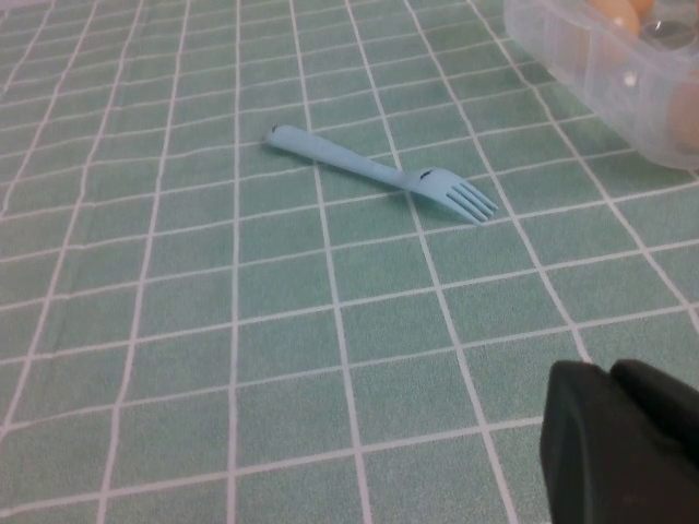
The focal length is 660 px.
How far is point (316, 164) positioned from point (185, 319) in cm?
12.5

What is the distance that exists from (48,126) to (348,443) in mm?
337

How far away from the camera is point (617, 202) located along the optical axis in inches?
12.29

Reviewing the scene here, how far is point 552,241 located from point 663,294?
0.170ft

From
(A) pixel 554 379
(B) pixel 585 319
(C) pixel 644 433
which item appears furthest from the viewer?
(B) pixel 585 319

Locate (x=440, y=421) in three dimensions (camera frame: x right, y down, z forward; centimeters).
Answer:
(3.2, 5.5, 23.7)

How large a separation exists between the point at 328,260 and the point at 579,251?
4.40 inches

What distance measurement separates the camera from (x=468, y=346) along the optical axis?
0.260m

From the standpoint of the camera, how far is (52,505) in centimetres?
23.3

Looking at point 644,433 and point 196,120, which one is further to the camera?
point 196,120

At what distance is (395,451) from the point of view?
9.07 inches

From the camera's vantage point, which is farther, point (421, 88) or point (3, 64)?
point (3, 64)

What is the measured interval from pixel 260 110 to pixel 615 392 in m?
0.363

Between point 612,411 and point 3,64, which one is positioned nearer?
point 612,411

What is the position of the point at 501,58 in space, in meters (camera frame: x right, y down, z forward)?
(0.098, -0.137, 0.434)

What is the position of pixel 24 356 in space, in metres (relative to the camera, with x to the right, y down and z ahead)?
(-0.141, 0.038, 0.290)

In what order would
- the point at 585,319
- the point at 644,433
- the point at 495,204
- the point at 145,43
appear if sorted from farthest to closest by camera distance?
1. the point at 145,43
2. the point at 495,204
3. the point at 585,319
4. the point at 644,433

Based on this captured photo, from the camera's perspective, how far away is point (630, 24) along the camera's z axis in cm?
39.7

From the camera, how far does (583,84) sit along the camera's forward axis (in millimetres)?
361

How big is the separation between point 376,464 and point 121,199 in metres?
0.225

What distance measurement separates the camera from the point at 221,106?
0.440 metres

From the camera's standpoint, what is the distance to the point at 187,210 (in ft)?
1.168

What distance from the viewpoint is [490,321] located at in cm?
26.8
